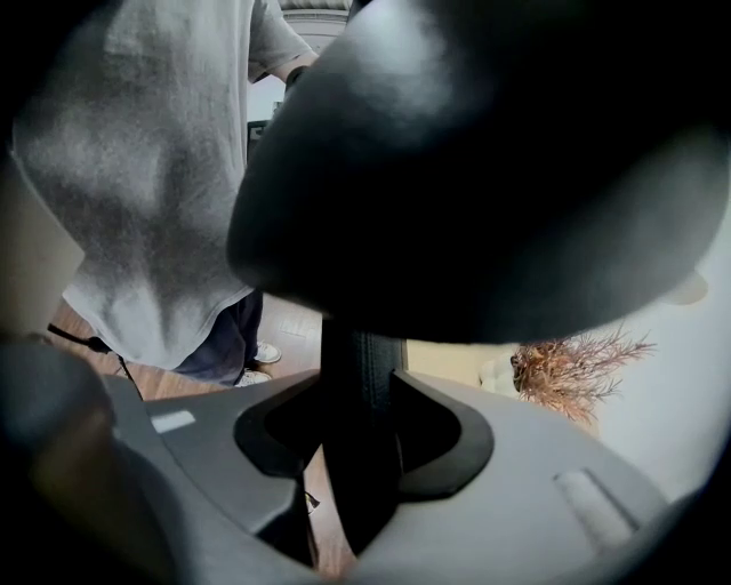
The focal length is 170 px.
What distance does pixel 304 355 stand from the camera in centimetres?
90.8

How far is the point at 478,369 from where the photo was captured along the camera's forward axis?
299mm

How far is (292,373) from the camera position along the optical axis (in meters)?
0.82

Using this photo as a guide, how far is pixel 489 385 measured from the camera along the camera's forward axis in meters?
0.25

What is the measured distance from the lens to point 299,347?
93.1 cm

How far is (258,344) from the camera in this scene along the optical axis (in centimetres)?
81.6

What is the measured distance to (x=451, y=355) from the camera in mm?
306

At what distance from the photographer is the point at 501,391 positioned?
227mm
